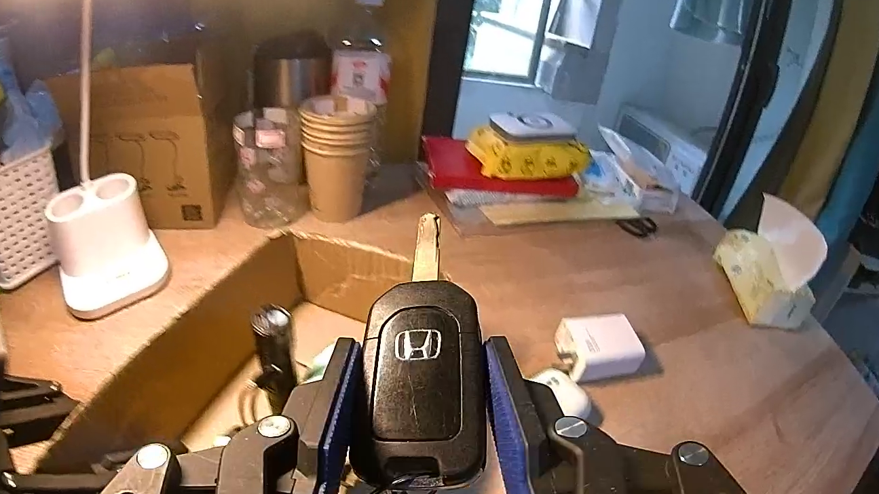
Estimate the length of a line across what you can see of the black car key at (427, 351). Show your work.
Physical size ≈ 3.2 cm
Edge pixels: (363, 351), (482, 351)
Apparent size = 482 - 363 = 119 px
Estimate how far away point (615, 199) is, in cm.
49.5
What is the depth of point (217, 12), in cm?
35.8
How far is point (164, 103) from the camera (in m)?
0.294
